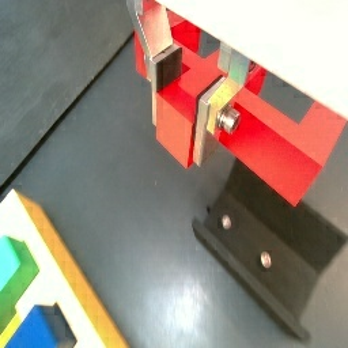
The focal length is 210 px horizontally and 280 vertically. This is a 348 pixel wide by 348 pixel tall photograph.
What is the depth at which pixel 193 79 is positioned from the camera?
0.151 metres

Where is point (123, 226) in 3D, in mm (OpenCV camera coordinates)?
(-62, 51, 282)

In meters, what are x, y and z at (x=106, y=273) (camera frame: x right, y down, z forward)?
(-0.079, 0.092, 0.265)

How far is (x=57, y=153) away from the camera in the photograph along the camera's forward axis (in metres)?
0.346

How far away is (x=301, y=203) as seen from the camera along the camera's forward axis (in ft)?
0.699

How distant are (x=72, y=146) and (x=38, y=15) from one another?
161mm

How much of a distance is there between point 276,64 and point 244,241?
19.7cm

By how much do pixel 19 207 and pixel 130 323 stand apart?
17.0cm

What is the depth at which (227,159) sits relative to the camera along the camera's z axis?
0.286m

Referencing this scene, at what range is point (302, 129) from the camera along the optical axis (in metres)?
0.132

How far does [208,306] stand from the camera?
232mm

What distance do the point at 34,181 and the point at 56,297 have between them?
0.593ft

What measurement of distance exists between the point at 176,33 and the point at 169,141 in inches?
3.80

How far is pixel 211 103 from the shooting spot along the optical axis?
11.4 cm

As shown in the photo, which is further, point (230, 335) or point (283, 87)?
point (283, 87)

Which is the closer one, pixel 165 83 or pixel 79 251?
pixel 165 83

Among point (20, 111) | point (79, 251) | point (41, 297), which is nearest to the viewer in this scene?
point (41, 297)

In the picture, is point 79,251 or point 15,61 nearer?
point 79,251

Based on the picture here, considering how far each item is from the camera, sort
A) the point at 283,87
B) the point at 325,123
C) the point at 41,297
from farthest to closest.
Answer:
the point at 283,87 > the point at 41,297 > the point at 325,123

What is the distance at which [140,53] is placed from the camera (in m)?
0.190

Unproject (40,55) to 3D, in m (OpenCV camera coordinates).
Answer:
(-0.208, -0.145, 0.338)

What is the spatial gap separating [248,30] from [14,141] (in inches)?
14.99

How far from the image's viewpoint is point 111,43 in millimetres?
384
